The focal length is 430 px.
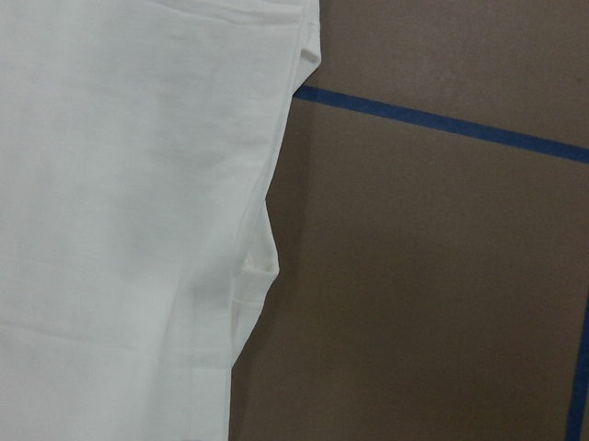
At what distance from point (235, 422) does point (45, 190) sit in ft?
0.619

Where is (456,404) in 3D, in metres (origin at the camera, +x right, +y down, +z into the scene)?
(0.100, 0.115, 0.263)

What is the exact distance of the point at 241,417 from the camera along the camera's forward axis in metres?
0.260

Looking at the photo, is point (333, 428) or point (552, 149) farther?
point (552, 149)

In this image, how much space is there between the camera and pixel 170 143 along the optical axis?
0.274m

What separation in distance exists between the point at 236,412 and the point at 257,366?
0.099 ft

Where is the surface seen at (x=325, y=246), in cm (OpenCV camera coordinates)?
(1.9, 1.8, 27.3)

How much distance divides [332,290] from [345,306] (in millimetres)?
13

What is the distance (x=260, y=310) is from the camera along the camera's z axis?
0.265m

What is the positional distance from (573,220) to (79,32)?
1.146ft

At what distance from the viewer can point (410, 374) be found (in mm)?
265

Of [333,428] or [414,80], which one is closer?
[333,428]

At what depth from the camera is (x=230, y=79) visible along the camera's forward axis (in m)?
0.280

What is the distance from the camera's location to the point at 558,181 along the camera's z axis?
27.9cm

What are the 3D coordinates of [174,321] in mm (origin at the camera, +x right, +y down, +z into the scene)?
(-75, 63, 264)

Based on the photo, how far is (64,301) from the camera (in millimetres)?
265

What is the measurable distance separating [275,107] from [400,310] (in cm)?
15.4

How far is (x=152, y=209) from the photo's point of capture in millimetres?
270

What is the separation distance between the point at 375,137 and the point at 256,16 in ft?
0.377

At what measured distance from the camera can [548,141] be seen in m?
0.282

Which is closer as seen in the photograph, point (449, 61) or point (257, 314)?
point (257, 314)
